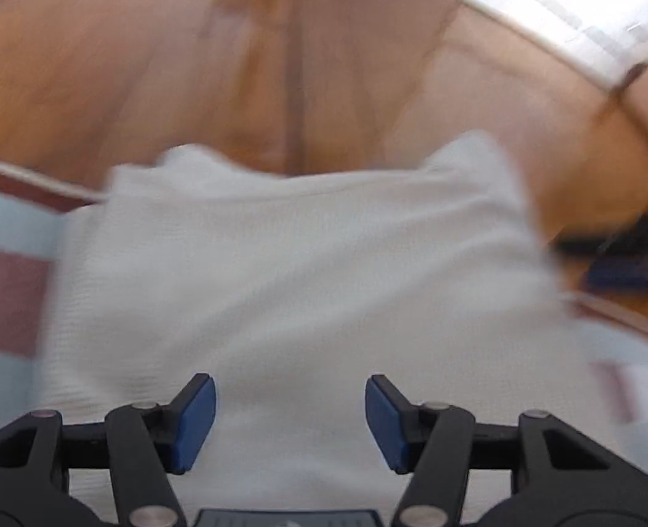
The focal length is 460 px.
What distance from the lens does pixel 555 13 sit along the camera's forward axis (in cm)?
107.2

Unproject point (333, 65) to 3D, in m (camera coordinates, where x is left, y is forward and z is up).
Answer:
(-0.014, 0.473, 0.217)

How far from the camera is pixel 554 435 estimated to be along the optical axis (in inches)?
3.46

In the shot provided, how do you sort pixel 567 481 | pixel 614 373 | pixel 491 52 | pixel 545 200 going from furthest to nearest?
pixel 491 52
pixel 545 200
pixel 614 373
pixel 567 481

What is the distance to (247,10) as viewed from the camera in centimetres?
49.8

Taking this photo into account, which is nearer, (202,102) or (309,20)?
(202,102)

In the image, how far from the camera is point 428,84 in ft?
1.783

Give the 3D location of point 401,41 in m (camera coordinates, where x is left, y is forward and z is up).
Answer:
(-0.117, 0.620, 0.327)

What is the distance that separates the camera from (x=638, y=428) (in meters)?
0.296

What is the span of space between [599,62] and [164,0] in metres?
1.333

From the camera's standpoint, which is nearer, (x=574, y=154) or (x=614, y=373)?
(x=614, y=373)

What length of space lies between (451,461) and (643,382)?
0.378 metres

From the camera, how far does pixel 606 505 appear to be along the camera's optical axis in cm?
5.7

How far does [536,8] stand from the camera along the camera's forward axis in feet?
3.515

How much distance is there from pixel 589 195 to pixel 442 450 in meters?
0.599

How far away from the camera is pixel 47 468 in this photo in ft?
0.222

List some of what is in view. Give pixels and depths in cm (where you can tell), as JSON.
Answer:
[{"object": "white garment", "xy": [293, 292]}, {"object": "wood floor", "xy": [96, 51], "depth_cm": 34.2}]

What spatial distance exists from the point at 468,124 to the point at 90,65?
40.6 cm
